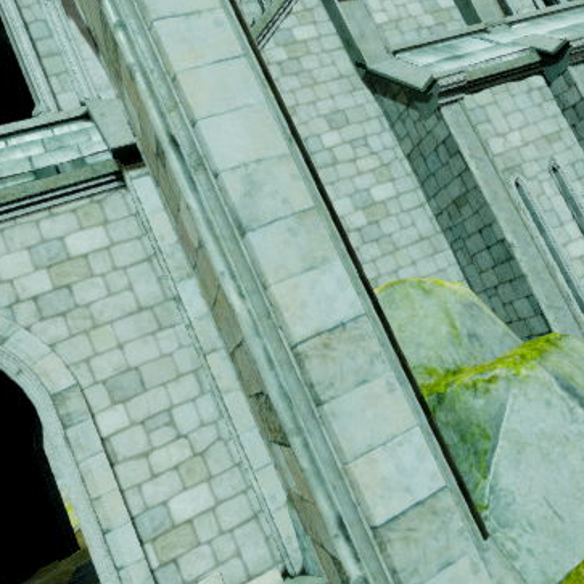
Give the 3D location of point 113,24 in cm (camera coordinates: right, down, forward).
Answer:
(-115, -173, 333)

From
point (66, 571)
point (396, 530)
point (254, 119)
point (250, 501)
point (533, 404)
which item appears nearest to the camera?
point (396, 530)

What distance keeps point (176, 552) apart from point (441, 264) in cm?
651

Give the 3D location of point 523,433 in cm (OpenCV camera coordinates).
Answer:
(164, 100, 360)

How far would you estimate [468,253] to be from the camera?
9.26 m

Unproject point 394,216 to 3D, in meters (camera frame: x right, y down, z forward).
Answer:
(1.97, -1.45, 9.70)

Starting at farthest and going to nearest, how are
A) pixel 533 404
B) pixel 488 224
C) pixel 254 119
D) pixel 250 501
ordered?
pixel 488 224 → pixel 250 501 → pixel 533 404 → pixel 254 119

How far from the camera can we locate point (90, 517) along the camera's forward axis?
6235mm

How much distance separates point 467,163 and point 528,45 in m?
3.59

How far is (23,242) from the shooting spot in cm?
682

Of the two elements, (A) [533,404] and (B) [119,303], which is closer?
(A) [533,404]

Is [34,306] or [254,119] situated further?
[34,306]

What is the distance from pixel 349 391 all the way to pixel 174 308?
455 centimetres

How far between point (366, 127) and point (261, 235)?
25.4 ft

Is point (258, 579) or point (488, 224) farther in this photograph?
point (488, 224)

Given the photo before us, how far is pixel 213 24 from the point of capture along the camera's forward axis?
3.28 m

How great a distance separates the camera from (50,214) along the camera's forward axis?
697 centimetres

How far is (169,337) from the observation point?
22.8 feet

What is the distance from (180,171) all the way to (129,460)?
14.9ft

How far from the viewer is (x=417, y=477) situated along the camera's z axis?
9.50 feet

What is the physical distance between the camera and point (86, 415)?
644 cm

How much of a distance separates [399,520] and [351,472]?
365 mm

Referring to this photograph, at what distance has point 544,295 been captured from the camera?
818 centimetres
